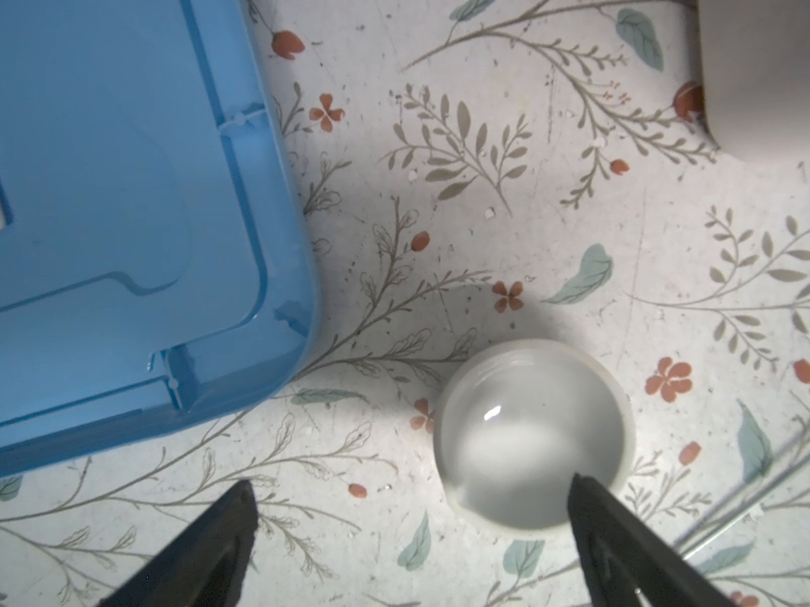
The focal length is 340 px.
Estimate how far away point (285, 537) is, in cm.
14.6
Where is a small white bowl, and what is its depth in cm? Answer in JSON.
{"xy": [532, 407], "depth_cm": 13.0}
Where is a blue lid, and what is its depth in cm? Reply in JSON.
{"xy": [124, 308], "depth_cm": 13.3}
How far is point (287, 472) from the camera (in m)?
0.14
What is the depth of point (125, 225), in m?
0.13
